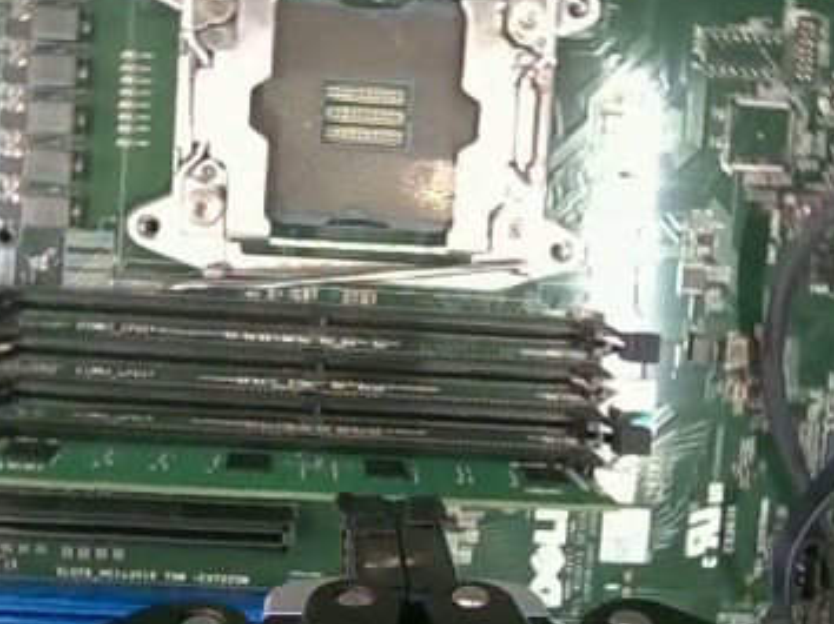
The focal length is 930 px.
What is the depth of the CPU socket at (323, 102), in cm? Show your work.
Real size ≈ 8.4 cm
Opposite edges: (177, 95), (549, 115)
Size in pixels = sqrt((549 - 177)^2 + (115 - 95)^2) = 373 px
Distance = focal length * real size / size in pixels = 930 * 8.4 / 373 = 20.9 cm
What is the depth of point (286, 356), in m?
0.21
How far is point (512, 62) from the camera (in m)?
0.21
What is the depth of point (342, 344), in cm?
21.4
